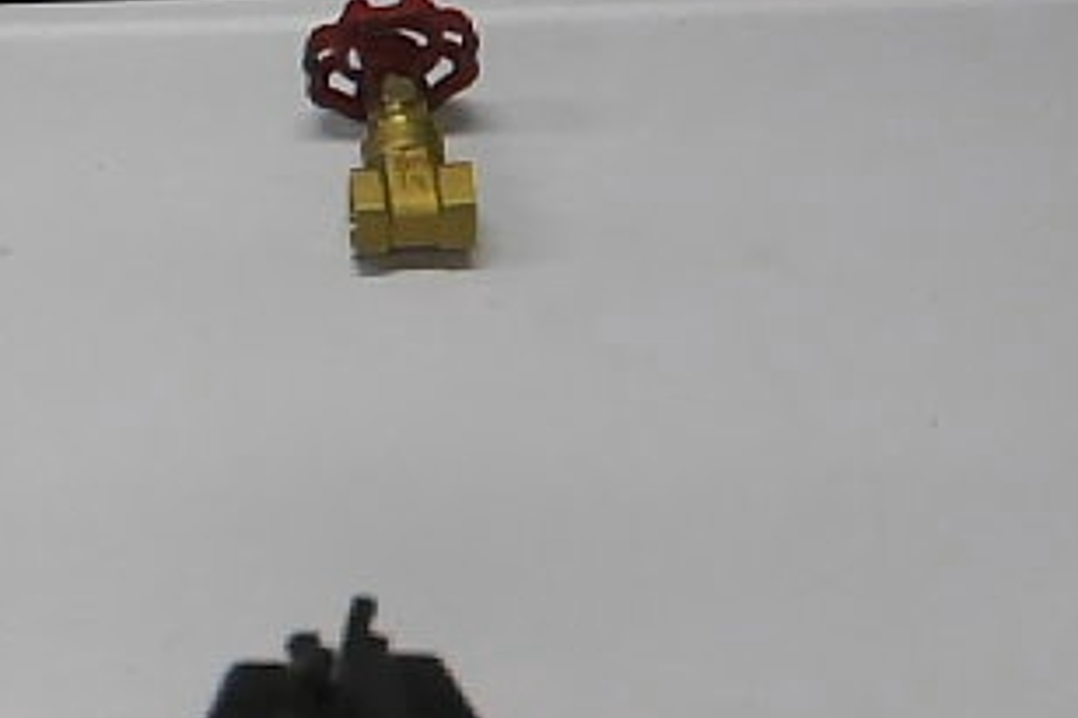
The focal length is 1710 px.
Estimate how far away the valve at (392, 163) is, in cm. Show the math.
True size ~ 7.2 cm
Edges: (392, 5), (392, 253)
Apparent size = 253 - 5 = 248 px
Depth = focal length * true size / apparent size = 1710 * 7.2 / 248 = 49.6 cm
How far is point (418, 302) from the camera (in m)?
0.47
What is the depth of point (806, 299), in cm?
46.7
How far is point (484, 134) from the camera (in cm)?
51.5
